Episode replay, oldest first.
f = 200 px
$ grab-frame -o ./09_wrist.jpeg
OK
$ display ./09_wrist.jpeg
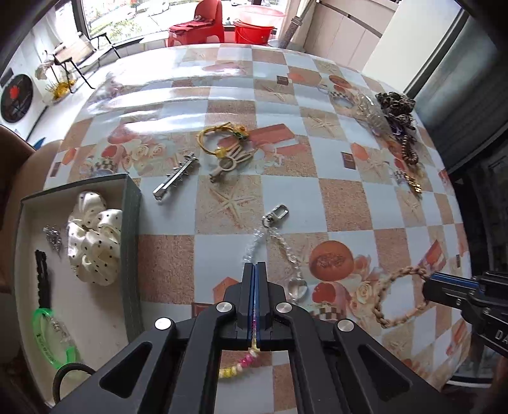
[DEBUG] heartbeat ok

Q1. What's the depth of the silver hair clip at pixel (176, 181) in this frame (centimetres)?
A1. 18.7cm

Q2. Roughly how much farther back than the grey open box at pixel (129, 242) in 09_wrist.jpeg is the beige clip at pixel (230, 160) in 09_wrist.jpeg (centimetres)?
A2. 5.7cm

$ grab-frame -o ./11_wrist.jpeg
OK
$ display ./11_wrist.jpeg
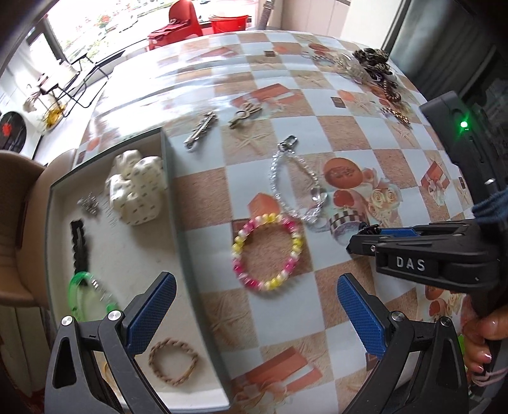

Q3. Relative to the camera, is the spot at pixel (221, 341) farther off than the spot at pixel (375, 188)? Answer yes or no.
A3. No

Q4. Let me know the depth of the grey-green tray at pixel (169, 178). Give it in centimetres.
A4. 18.0cm

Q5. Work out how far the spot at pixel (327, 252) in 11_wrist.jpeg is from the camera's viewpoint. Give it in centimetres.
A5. 18.6cm

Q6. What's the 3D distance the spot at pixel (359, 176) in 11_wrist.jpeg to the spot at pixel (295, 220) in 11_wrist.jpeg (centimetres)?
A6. 10.2cm

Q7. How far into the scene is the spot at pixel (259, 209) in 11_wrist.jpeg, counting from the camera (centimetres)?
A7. 19.8cm

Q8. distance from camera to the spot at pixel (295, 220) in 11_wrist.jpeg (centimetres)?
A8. 19.5cm

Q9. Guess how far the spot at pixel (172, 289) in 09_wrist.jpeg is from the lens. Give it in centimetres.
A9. 15.6cm

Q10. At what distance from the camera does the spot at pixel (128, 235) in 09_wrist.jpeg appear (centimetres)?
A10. 14.4cm

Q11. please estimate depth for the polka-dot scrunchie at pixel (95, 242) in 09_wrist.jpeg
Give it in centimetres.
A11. 10.5cm

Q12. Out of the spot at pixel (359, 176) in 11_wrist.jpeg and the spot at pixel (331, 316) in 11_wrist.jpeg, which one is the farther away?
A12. The spot at pixel (359, 176) in 11_wrist.jpeg

